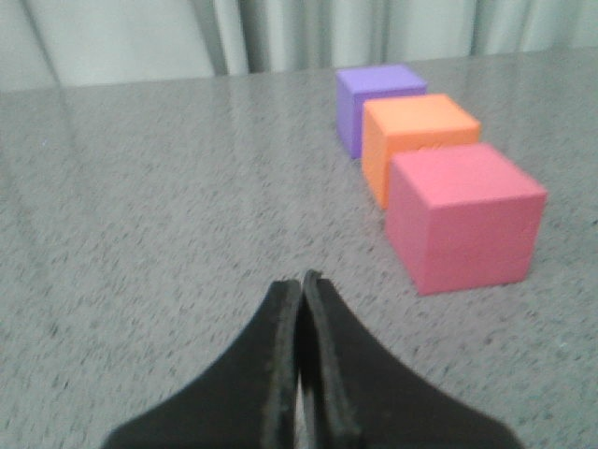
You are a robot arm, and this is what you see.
Which is the more distant of the orange cube at 402,123 and the pink-red cube at 463,215?
=> the orange cube
What gripper opening do I need for the pink-red cube at 463,215?
=> ~9.1 cm
Guess how far the purple cube at 360,84 is from the lens.
=> ~37.2 cm
